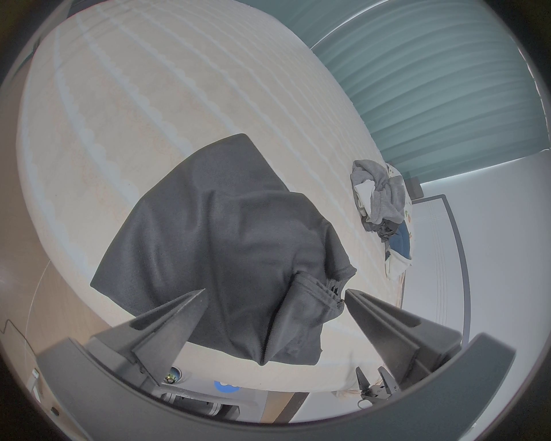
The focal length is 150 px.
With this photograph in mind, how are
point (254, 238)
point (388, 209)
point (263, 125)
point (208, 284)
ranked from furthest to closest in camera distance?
point (388, 209), point (263, 125), point (254, 238), point (208, 284)

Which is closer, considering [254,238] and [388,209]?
[254,238]

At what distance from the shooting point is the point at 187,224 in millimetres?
117

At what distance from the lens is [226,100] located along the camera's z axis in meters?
0.185

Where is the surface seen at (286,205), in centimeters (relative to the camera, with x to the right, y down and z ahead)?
(1.4, -1.8, 17.4)

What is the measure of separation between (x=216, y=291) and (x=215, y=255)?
0.114ft

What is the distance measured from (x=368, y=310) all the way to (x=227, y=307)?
0.121 metres

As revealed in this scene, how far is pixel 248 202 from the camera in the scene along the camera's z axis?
0.480ft

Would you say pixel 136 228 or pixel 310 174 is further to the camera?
pixel 310 174

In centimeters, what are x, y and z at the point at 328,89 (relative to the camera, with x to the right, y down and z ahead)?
(25.4, -61.2, 53.2)

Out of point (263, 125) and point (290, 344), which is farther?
point (263, 125)

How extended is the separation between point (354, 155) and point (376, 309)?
1.853 feet

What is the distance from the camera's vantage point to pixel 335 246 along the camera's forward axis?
0.714 feet

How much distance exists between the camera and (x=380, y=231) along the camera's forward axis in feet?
1.621

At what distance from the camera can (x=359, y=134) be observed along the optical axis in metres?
0.646

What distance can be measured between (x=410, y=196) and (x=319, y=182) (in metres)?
1.496

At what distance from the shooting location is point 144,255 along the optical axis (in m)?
0.097

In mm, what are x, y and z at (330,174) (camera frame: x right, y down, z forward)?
(132, -108, 328)

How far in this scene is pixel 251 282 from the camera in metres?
0.149

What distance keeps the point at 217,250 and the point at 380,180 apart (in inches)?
20.24

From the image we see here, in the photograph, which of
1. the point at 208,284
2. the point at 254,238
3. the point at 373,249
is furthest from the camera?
the point at 373,249

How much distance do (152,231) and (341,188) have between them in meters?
0.380

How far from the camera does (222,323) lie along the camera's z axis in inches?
4.84
